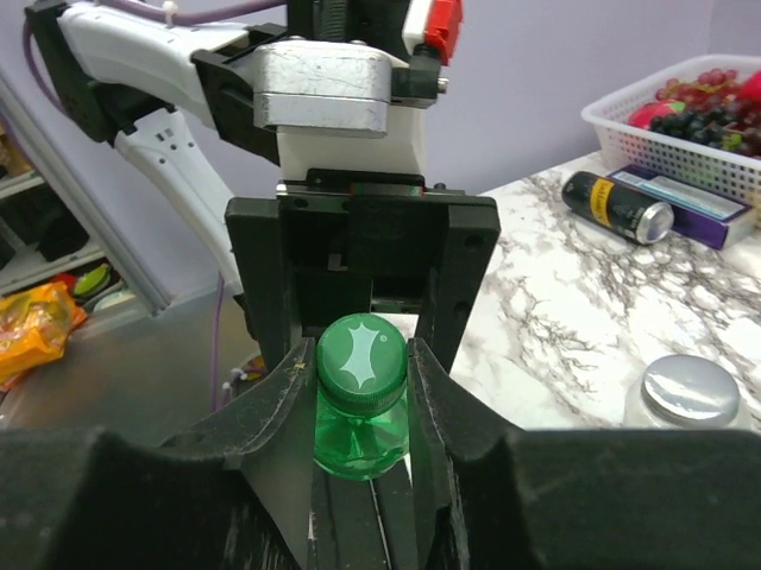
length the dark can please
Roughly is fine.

0.15 metres, roughly.

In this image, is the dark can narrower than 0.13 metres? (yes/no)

yes

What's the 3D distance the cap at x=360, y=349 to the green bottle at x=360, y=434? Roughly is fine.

Around 0.03 metres, point to point.

